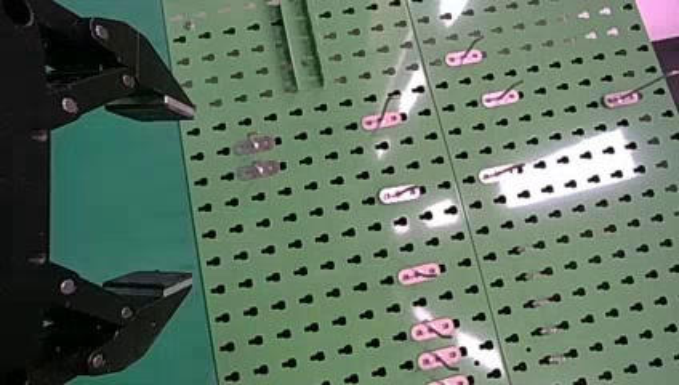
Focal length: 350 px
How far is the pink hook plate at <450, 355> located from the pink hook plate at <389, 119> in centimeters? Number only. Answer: 47.4
